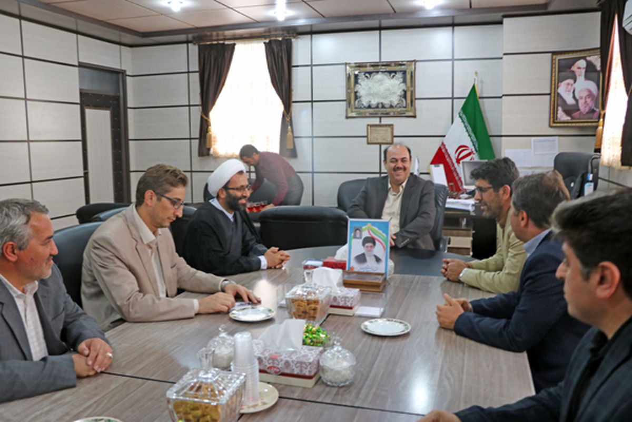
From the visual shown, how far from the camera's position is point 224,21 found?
643 cm

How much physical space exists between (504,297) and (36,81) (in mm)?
5897

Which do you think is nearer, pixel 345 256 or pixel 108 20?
pixel 345 256

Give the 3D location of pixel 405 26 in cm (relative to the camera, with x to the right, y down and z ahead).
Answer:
(111, -229, 645)

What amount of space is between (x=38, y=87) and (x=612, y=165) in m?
6.22

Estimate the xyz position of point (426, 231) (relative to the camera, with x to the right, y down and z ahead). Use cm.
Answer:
(81, 15, 383)

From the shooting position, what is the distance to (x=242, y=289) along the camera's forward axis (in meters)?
2.39

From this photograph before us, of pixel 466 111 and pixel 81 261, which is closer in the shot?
pixel 81 261

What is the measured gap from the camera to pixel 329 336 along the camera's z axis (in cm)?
173

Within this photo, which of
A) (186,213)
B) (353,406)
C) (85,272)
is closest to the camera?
(353,406)

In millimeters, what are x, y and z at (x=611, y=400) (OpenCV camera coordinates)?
(539, 344, 947)

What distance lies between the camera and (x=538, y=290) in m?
1.76

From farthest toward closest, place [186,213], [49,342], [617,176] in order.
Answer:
1. [617,176]
2. [186,213]
3. [49,342]

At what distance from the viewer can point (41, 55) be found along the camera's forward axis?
6.09 metres

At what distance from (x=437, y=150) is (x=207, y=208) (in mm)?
4101

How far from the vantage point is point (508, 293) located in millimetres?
2186

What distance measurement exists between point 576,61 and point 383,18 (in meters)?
2.21

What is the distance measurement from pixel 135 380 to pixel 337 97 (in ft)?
18.6

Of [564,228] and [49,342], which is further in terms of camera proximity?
[49,342]

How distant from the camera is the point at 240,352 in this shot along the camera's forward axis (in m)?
1.42

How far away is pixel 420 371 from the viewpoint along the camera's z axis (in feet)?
5.31

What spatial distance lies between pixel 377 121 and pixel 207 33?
8.24 ft

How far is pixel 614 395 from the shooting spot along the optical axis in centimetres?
95
